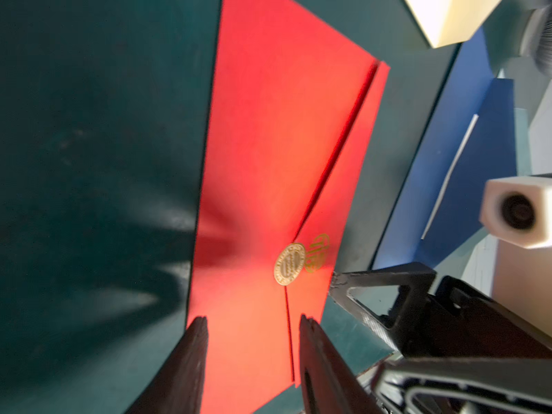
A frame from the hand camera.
### How far ahead of the fingertips, along the approach axis, is the red envelope near (299, 84)?
A) 2.8 centimetres
B) 5.2 centimetres
B)

### Which way must you shift to be aligned with the red envelope near (299, 84): left or right?
A) left
B) right
B)

### To aim the TCP right at the red envelope near (299, 84), is that up or down in the image?
A) down
B) up
B)

